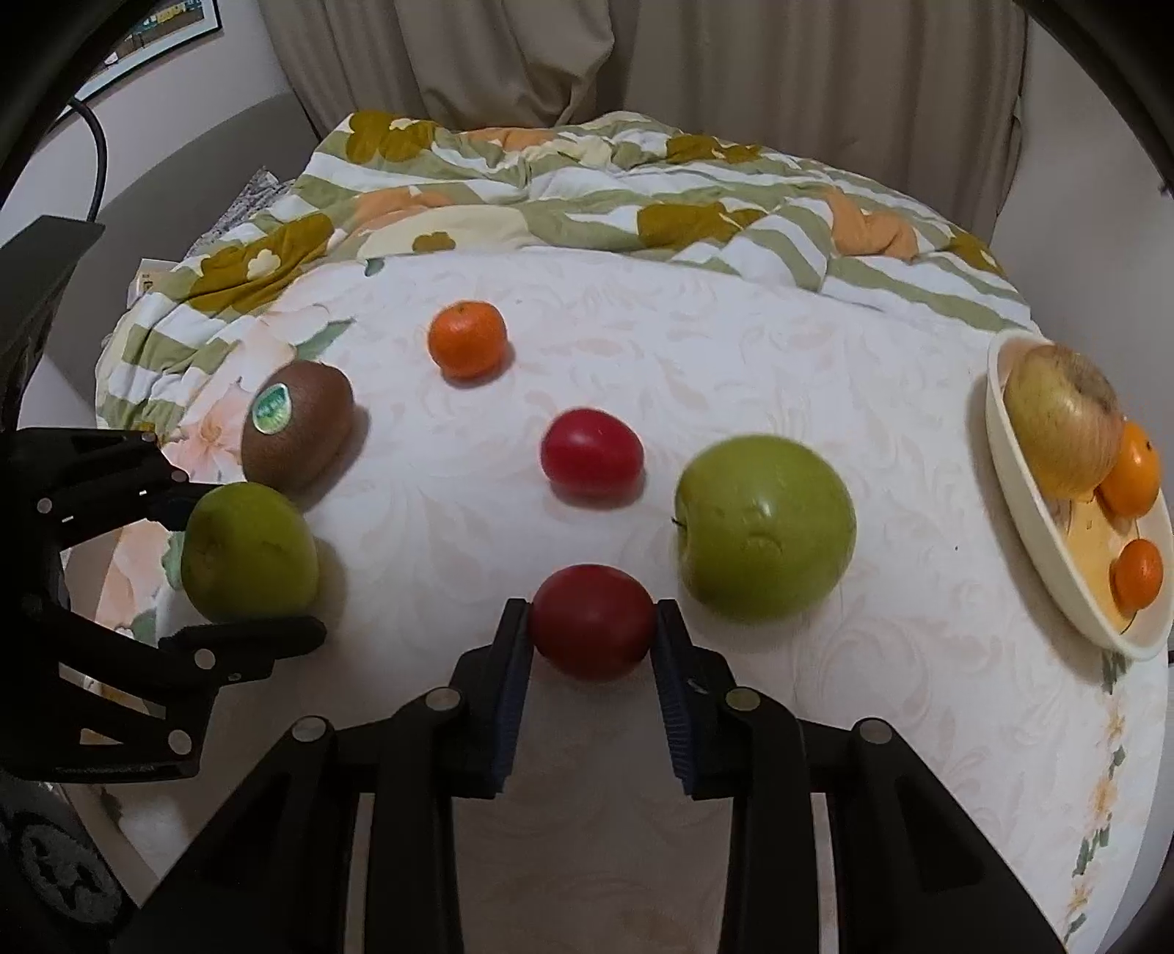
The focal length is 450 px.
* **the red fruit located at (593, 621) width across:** 3.2cm
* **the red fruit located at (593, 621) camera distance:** 10.4cm
